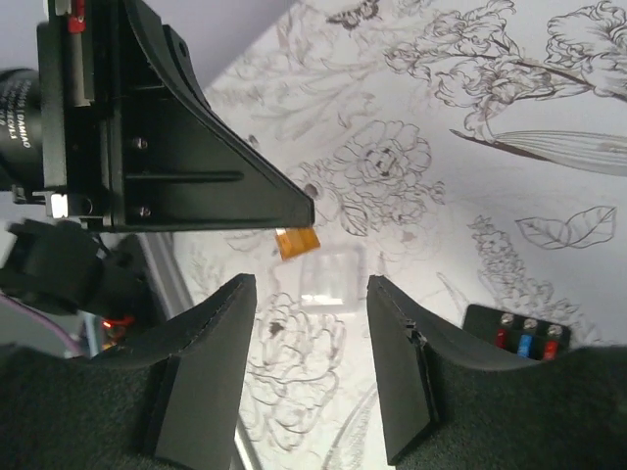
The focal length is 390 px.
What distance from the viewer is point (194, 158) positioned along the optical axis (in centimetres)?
17.2

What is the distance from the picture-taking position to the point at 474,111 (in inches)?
14.71

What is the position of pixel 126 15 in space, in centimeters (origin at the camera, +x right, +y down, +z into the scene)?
(-8.0, -9.4, 16.1)

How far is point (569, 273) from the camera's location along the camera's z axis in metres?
0.28

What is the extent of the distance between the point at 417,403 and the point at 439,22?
0.48 m

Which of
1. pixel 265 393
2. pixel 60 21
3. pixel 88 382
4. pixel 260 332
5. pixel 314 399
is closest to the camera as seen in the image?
pixel 88 382

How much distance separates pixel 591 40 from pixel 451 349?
0.40 meters

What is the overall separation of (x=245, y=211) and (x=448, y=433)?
0.13 meters

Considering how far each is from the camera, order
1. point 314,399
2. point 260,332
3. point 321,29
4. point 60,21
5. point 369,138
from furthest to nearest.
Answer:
1. point 321,29
2. point 369,138
3. point 260,332
4. point 314,399
5. point 60,21

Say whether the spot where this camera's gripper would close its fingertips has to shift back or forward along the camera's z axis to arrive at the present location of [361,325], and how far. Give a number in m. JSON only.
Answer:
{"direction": "forward", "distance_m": 0.187}

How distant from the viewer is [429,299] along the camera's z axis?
0.32m

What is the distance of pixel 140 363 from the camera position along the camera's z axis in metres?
0.06

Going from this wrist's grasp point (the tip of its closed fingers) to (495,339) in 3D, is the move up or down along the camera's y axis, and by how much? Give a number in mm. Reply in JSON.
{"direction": "down", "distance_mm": 56}

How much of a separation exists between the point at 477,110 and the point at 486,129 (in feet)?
0.09

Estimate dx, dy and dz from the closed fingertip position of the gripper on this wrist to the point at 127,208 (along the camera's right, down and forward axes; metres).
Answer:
(-0.075, -0.030, 0.014)

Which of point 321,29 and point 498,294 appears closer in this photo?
point 498,294

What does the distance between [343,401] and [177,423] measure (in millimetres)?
274

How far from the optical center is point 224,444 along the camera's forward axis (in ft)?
0.32

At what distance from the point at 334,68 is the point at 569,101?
278 mm

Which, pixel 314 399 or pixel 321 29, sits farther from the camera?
pixel 321 29

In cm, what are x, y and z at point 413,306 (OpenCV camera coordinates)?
(2.7, 1.9, 10.7)

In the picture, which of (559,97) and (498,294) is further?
(559,97)

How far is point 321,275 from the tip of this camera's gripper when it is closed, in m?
0.23

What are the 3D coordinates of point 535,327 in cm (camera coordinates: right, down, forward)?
(15.4, 6.4, 26.9)

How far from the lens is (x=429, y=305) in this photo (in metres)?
0.32

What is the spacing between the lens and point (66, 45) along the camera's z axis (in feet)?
0.50

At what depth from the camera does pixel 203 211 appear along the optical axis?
174 millimetres
